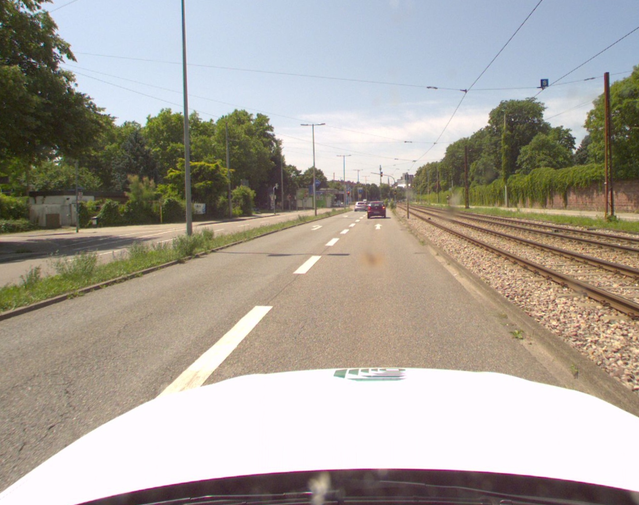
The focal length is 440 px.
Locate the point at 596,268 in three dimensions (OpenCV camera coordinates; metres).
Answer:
(5.57, 0.33, 8.37)

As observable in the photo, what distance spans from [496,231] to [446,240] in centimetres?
311

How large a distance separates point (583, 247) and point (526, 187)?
109 feet

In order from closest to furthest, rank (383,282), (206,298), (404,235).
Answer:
(206,298) < (383,282) < (404,235)

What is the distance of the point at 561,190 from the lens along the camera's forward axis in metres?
33.7

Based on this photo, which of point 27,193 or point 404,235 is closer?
point 404,235

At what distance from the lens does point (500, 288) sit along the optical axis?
275 inches

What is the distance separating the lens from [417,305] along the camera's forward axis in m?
6.28

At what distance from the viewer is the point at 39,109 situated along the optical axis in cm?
2066

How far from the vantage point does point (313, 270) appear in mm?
9644

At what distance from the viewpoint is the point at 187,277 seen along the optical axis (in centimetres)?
949

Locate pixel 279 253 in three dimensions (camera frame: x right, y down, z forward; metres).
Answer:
(-1.11, 0.00, 13.16)

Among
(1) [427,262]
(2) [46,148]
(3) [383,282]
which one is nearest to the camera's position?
(3) [383,282]

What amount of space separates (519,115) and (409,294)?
185ft

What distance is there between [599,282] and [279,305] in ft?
17.2

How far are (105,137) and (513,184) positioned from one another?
125ft

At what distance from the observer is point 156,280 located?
9234 mm

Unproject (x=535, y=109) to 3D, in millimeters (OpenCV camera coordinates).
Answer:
(27878, -18067, 52566)

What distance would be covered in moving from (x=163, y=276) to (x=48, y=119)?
1596cm

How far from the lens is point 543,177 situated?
36863 millimetres

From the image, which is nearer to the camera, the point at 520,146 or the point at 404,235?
the point at 404,235

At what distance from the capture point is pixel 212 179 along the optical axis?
47614 millimetres

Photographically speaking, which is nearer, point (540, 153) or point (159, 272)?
point (159, 272)
